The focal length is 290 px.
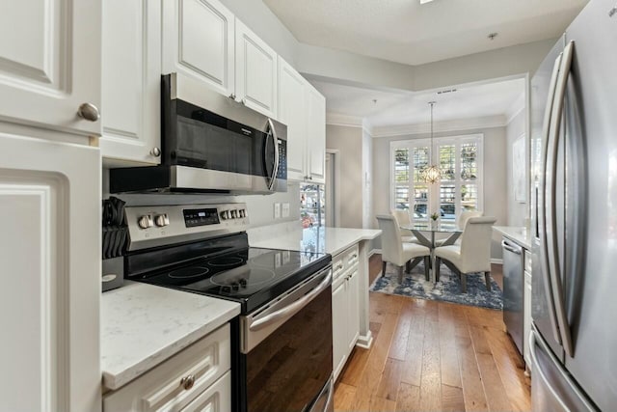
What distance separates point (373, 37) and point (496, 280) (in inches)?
145

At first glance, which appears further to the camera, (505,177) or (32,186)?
(505,177)

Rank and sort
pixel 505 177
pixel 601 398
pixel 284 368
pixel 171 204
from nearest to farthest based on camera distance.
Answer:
pixel 601 398 → pixel 284 368 → pixel 171 204 → pixel 505 177

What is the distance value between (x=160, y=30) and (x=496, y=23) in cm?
279

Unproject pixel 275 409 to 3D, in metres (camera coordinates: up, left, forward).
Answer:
(-0.71, 0.12, 1.01)

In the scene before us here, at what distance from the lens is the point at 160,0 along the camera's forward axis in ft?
3.49

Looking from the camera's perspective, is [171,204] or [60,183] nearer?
[60,183]

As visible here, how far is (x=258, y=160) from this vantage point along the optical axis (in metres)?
1.49

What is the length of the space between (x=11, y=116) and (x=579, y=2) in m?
3.42

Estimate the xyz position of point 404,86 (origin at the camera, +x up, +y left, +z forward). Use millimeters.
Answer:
(1370, -1099, 3316)

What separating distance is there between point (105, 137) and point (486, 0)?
9.01 ft

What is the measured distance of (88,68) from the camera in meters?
0.53

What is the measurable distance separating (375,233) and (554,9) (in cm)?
230

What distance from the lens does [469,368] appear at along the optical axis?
206 centimetres

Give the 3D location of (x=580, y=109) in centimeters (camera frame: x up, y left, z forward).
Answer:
(28, -80, 85)

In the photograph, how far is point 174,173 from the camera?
1.04m

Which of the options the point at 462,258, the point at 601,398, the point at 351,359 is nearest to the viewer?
the point at 601,398

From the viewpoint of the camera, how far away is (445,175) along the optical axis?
5.77m

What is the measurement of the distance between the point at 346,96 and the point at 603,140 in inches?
153

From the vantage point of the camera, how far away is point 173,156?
1.06m

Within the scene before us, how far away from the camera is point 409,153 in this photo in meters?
6.03

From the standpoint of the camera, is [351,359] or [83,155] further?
[351,359]

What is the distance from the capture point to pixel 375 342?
2422mm
